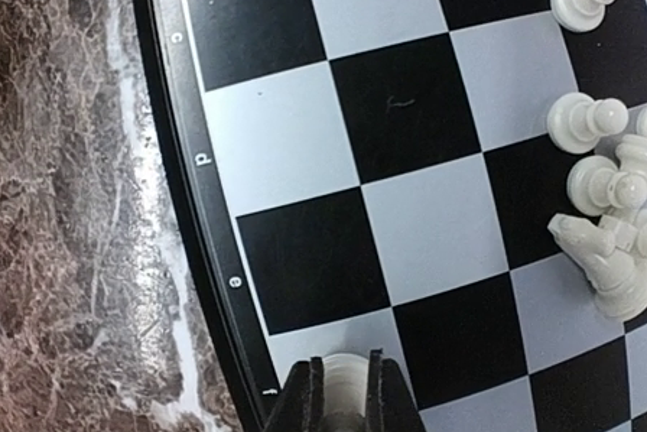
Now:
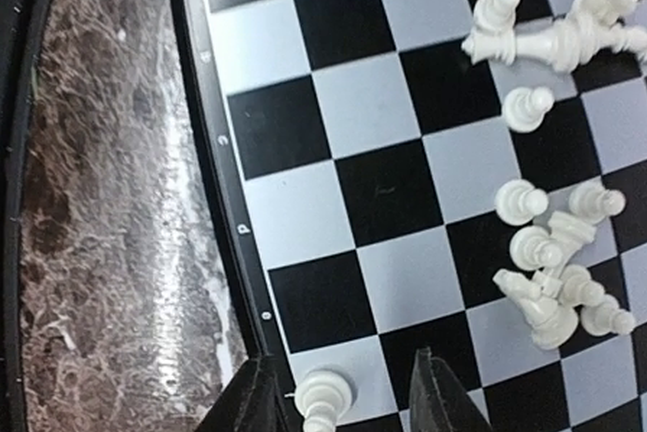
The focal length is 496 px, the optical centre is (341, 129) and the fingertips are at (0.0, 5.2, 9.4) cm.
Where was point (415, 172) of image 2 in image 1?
[441, 79]
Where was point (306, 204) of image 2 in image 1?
[291, 123]
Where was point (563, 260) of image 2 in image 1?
[643, 200]
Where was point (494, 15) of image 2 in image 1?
out of view
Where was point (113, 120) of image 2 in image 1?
[44, 29]
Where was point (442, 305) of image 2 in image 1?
[479, 264]
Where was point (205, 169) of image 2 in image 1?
[153, 79]
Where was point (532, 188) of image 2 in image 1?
[599, 101]
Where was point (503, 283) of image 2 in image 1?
[562, 233]
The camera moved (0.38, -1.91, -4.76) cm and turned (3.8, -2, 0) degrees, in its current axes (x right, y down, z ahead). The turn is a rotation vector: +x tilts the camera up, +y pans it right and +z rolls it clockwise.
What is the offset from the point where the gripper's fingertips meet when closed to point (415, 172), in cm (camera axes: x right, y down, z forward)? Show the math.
Same point in image 1: (441, 79)
Lens distortion: small
With the camera's turn undone = (441, 79) rotated by (-3.8, 2, 0) degrees = (459, 112)
Parallax in y = 112 - 172 = -60 px
Pixels from centre = 112 - 129 = -17 px
Depth = (focal length · move down - pixels from centre · move ahead) / parallax = (496 · (-1.91) - (-17) · (-4.76)) / (-60) = (-947.36 - 80.92) / (-60) = -1028.28 / (-60) = 17.1 cm
Right of the camera = (x - centre x) · depth / focal length = (415 - 341) · 17.1 / 496 = 2.6 cm
Down from the camera = (y - centre y) · depth / focal length = (172 - 129) · 17.1 / 496 = 1.5 cm
From the fingertips = (right, down, depth) - fingertips = (2.6, 1.5, 17.1) - (0.0, 5.2, 9.4) = (2.6, -3.7, 7.7) cm
Between the fingers? no
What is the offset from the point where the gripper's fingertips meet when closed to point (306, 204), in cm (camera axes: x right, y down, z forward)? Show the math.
Same point in image 1: (291, 123)
Lens distortion: small
With the camera's turn undone = (291, 123) rotated by (-3.8, 2, 0) degrees = (308, 156)
Parallax in y = 156 - 204 = -48 px
Pixels from centre = 156 - 129 = 27 px
Depth = (focal length · move down - pixels from centre · move ahead) / parallax = (496 · (-1.91) - 27 · (-4.76)) / (-48) = (-947.36 - (-128.52)) / (-48) = -818.84 / (-48) = 17.1 cm
Right of the camera = (x - centre x) · depth / focal length = (306 - 341) · 17.1 / 496 = -1.2 cm
Down from the camera = (y - centre y) · depth / focal length = (204 - 129) · 17.1 / 496 = 2.6 cm
From the fingertips = (right, down, depth) - fingertips = (-1.2, 2.6, 17.1) - (0.0, 5.2, 9.4) = (-1.2, -2.6, 7.7) cm
Between the fingers? no
